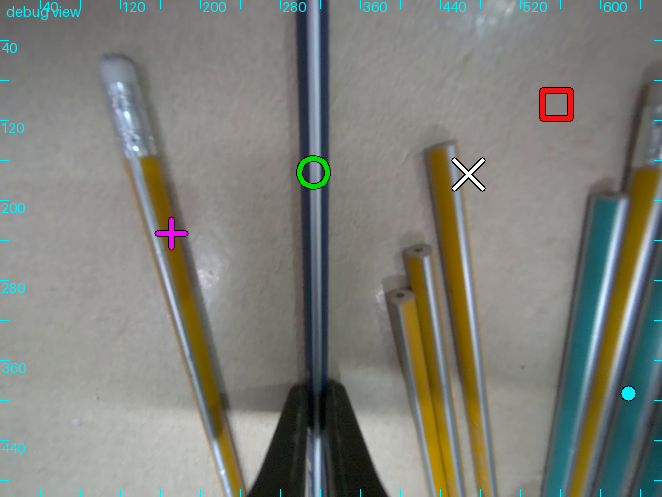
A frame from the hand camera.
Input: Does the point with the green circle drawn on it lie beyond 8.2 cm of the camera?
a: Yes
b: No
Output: b
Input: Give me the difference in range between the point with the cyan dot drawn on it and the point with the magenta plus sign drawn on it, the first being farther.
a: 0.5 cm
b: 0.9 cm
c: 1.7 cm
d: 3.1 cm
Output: d
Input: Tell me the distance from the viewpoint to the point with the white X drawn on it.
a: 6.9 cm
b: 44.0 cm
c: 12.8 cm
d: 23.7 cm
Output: a
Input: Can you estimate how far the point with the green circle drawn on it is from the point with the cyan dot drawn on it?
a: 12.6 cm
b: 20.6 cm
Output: a
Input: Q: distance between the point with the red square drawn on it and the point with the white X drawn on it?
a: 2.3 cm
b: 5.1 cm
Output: a
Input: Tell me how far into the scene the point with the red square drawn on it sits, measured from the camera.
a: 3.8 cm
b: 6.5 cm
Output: b
